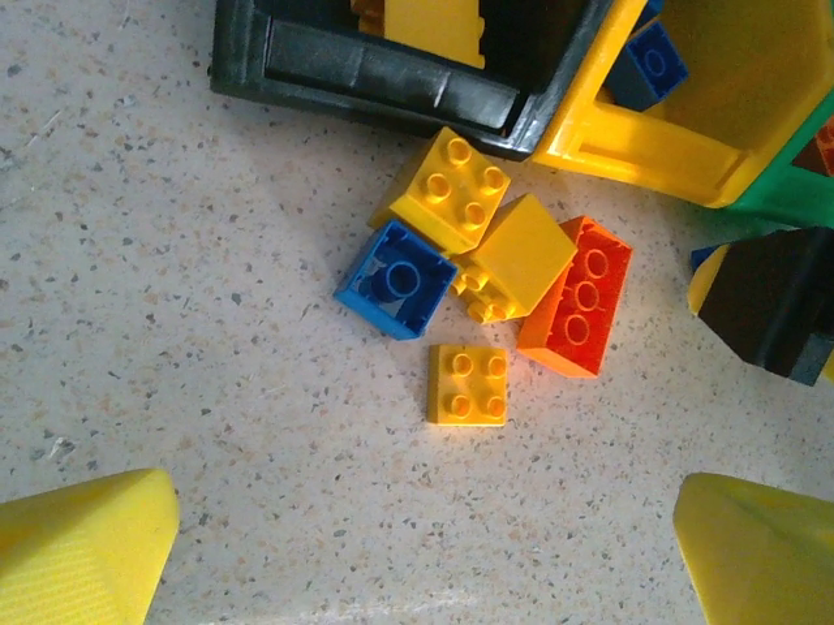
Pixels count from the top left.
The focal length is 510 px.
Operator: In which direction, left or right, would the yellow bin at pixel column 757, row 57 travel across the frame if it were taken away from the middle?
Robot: right
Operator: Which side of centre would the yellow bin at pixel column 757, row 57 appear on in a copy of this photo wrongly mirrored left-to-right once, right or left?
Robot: left
